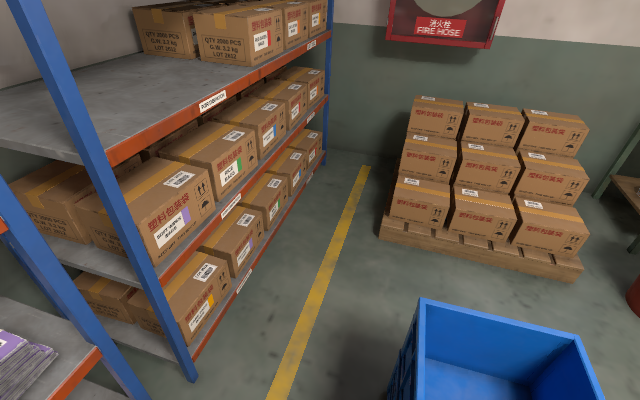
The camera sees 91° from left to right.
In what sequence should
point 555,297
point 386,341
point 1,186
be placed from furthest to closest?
point 555,297
point 386,341
point 1,186

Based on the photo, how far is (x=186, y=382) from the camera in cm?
129.6

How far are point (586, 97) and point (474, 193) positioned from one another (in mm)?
1145

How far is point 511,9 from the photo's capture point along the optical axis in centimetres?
202.7

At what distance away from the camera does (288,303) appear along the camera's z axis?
1.612m

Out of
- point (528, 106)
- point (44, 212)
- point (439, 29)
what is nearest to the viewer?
point (44, 212)

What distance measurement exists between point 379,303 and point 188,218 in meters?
1.049

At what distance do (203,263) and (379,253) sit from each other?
3.356 feet

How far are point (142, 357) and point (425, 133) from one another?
79.95 inches

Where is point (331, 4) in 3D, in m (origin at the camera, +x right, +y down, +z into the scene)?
(0.074, -1.252, 2.021)

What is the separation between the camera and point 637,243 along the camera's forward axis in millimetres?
1930

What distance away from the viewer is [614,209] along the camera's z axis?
235.3 centimetres

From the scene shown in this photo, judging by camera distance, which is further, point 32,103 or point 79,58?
point 79,58

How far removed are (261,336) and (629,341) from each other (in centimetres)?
174.7

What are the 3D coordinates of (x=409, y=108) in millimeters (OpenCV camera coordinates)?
(729, -745, 2569)

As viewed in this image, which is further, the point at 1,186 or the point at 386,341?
the point at 386,341

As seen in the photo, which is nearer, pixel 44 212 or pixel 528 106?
pixel 44 212

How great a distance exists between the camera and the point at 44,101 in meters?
0.913

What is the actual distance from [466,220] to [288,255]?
105.4cm

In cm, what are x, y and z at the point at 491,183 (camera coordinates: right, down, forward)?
(104.8, -10.1, 192.9)

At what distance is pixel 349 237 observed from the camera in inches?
79.52

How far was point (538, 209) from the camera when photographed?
5.922 feet

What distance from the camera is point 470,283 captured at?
1.752 m
